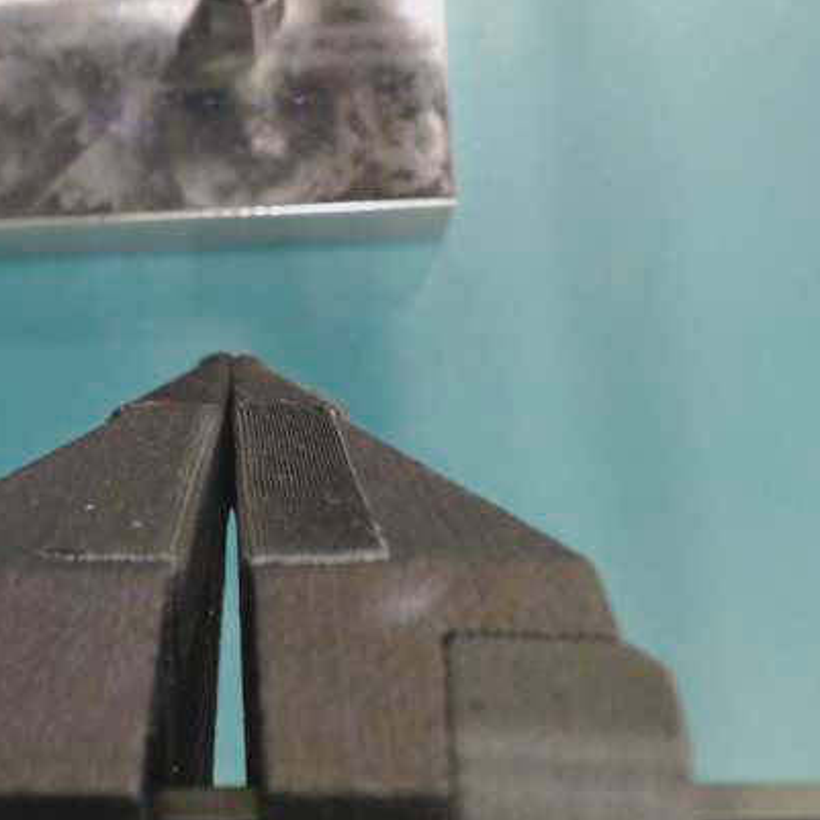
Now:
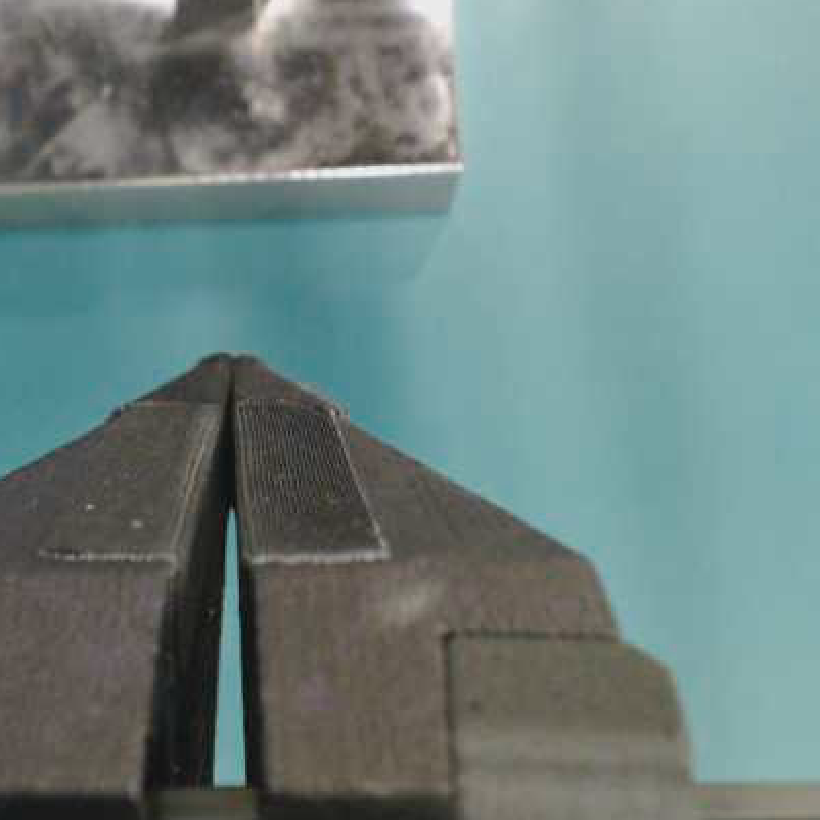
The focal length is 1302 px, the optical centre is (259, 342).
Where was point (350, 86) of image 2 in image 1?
[349, 123]
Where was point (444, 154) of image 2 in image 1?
[439, 189]
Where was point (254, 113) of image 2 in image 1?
[255, 149]
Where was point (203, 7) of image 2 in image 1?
[205, 46]
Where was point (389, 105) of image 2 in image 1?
[386, 141]
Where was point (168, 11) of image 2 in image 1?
[172, 50]
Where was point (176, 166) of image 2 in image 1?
[180, 201]
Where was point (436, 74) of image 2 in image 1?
[431, 112]
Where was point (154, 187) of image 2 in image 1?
[158, 220]
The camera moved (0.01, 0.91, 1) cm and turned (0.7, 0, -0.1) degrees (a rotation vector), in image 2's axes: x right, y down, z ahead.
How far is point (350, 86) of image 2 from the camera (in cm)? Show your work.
Match in image 1: (349, 123)
Lens distortion: small
Corrected for the turn = (349, 123) rotated by (-0.7, 0, 0.1) degrees = (349, 139)
Shift in y = 139 - 86 = 53 px
Pixels from centre = 139 - 342 = -203 px
Depth = (focal length × move down - pixels from centre × move ahead) / shift = (1302 × 0.91 - (-203) × 1) / 53 = (1184.82 - (-203)) / 53 = 1387.82 / 53 = 26.2 cm
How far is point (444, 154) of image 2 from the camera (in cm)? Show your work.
Match in image 1: (439, 189)
Lens distortion: small
Corrected for the turn = (439, 189) rotated by (-0.7, 0, 0.1) degrees = (439, 205)
Shift in y = 205 - 154 = 51 px
Pixels from centre = 205 - 342 = -137 px
Depth = (focal length × move down - pixels from centre × move ahead) / shift = (1302 × 0.91 - (-137) × 1) / 51 = (1184.82 - (-137)) / 51 = 1321.82 / 51 = 25.9 cm
